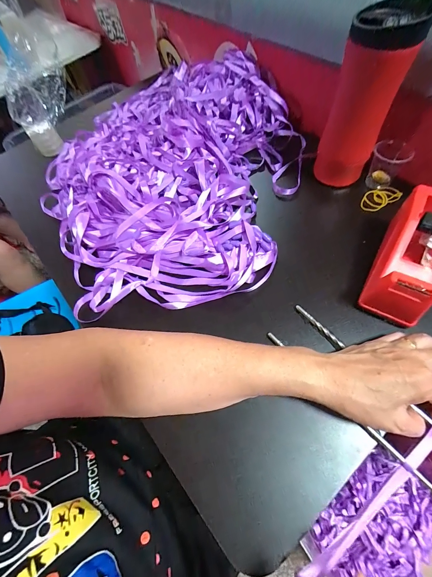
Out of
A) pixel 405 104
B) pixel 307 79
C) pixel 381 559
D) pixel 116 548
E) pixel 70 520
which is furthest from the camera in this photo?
pixel 381 559

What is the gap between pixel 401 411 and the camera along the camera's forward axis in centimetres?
22.7

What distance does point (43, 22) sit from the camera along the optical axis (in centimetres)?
114.9

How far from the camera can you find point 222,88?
449mm

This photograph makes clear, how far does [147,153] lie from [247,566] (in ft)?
1.740

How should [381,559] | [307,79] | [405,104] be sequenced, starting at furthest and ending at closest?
[381,559] > [307,79] > [405,104]

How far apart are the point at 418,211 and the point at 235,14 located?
24.28 inches

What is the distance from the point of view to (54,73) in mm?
494

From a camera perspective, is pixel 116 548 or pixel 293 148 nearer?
pixel 116 548

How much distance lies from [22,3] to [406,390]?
194.3cm

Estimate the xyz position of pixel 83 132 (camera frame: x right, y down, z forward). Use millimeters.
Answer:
(-280, -327, 542)

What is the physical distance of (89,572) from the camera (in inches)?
7.57

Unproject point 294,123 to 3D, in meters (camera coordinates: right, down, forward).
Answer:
(0.148, -0.308, 0.483)

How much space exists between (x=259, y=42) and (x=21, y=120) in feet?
1.503

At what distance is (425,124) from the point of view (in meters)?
0.343

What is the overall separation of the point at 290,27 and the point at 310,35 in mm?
54

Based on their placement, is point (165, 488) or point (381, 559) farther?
point (381, 559)

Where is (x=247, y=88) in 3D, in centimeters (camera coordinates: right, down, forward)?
(5.8, -36.2, 46.8)

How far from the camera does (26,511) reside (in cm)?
17.9

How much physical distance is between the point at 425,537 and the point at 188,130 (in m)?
0.915

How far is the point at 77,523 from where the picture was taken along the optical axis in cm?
20.4

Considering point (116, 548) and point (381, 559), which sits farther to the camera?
point (381, 559)

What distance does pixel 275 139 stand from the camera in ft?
1.570
